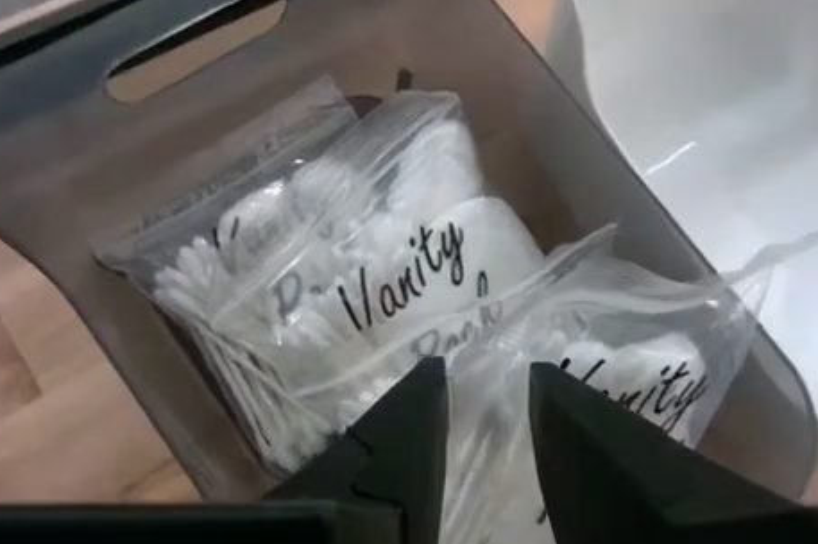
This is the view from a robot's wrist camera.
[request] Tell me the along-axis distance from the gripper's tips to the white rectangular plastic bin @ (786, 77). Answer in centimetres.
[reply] 18.3 centimetres
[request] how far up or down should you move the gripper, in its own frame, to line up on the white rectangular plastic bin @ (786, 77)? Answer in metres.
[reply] 0.054 metres up
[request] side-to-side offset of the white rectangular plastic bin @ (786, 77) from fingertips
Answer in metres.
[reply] 0.149 metres right
